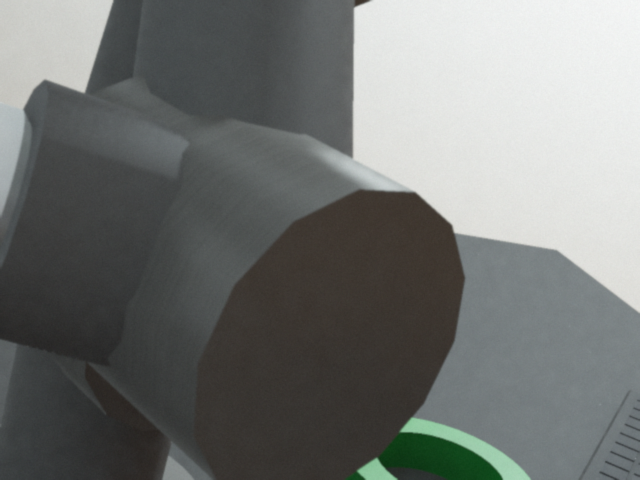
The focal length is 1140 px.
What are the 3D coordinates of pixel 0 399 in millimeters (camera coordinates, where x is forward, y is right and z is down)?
(631, -176, 88)

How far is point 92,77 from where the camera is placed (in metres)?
0.444

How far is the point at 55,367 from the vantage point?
0.451 metres

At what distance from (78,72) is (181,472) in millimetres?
3323

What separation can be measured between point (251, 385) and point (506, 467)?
0.401 m

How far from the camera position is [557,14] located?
316.9 centimetres

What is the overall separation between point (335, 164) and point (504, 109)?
9.931 ft

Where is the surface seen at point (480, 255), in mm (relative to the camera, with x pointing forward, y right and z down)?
(1171, 164, 16)

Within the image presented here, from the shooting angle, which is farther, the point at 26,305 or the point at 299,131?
the point at 299,131

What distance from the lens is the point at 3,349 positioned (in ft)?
2.261

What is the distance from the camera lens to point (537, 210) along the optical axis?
3.293 metres

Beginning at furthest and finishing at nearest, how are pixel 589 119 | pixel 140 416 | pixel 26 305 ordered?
pixel 589 119, pixel 140 416, pixel 26 305

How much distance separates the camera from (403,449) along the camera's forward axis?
0.676 metres

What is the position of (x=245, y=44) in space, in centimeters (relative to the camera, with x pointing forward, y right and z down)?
(34.4, -2.2, -5.9)

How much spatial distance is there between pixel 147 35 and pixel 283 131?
6.7 cm

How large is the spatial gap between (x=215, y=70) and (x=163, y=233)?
0.215ft

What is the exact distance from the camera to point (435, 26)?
329.1 centimetres

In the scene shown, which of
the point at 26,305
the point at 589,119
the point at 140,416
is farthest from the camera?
the point at 589,119

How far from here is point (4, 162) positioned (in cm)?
29.4

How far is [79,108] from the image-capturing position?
30.5 centimetres

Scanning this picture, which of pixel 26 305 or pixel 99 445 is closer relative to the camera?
pixel 26 305

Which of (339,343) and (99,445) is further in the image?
(99,445)

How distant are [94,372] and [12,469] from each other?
84 mm
